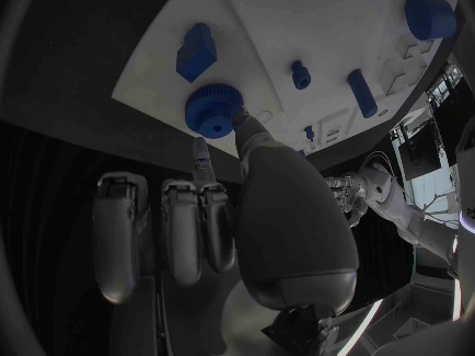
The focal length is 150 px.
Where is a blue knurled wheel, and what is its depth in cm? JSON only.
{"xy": [213, 107], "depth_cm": 12.5}
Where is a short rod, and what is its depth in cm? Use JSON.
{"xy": [361, 93], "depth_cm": 10.1}
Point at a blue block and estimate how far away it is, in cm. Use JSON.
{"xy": [195, 52], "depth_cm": 6.8}
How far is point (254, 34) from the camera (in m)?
0.076
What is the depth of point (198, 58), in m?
0.070
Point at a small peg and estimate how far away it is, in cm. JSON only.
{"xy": [300, 72], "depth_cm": 9.4}
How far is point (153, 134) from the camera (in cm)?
17.1
